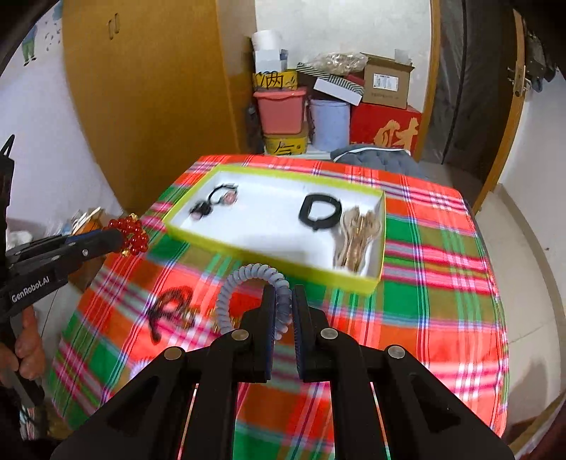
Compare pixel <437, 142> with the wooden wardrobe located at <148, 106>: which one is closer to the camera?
the wooden wardrobe located at <148, 106>
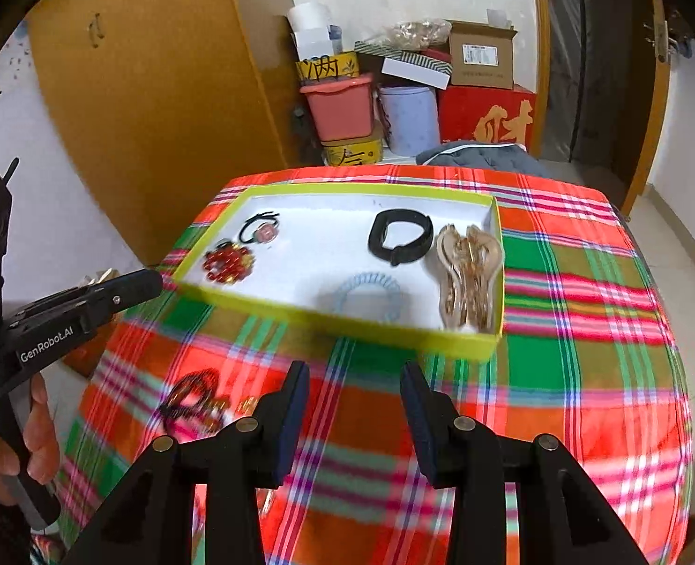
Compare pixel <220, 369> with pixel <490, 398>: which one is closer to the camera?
pixel <490, 398>
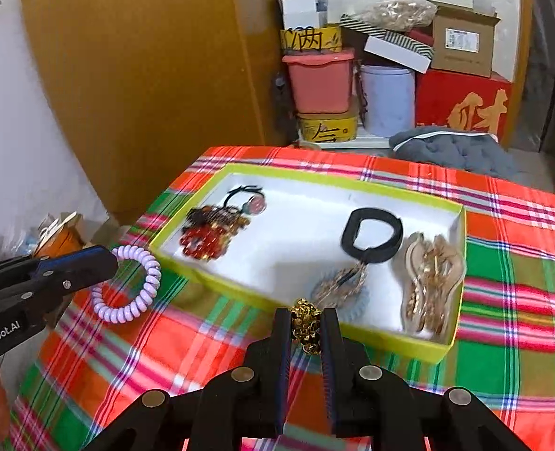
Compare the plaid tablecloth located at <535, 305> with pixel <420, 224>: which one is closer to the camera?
the plaid tablecloth located at <535, 305>
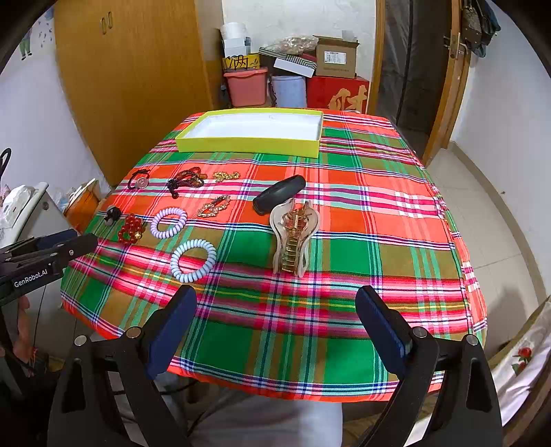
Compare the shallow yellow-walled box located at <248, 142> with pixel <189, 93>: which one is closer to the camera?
the shallow yellow-walled box located at <248, 142>
